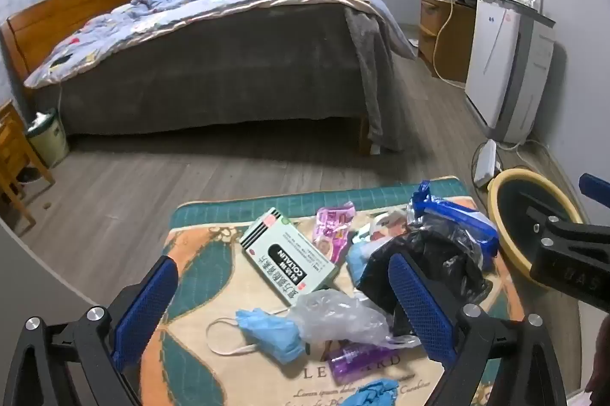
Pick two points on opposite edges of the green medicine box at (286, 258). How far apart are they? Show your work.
Physical size ~ 7.3 cm
Edge pixels: (266, 279), (306, 238)
Size in the image = sqrt((306 - 266)**2 + (279 - 238)**2) = 57 px
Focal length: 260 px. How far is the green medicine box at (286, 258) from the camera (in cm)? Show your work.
Depth = focal length * physical size / size in the image = 260 * 7.3 / 57 = 33.3 cm
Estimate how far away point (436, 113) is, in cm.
102.5
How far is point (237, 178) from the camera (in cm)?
83.0
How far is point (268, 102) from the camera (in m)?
0.79
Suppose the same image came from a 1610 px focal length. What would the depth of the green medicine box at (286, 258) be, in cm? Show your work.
Depth = focal length * physical size / size in the image = 1610 * 7.3 / 57 = 206.2 cm
